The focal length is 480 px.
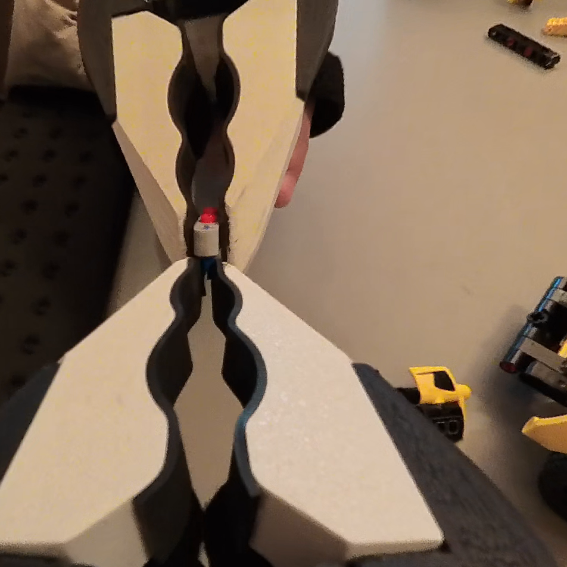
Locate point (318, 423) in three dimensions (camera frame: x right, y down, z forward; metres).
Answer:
(0.005, 0.024, 0.082)

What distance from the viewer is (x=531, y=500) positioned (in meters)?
0.199

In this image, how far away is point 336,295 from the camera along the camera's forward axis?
253 millimetres

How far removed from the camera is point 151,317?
0.106 meters

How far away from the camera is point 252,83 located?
159 millimetres

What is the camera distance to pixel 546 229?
0.286 meters

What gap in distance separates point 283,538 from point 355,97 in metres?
0.332

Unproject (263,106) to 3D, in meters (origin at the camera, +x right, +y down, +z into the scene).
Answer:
(-0.008, -0.055, 0.157)

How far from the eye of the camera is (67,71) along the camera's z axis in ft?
0.961

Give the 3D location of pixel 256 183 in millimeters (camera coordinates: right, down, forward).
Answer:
(-10, -30, 150)

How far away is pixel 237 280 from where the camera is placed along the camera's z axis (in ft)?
0.404

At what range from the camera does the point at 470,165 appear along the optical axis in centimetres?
31.5

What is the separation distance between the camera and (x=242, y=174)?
0.491ft
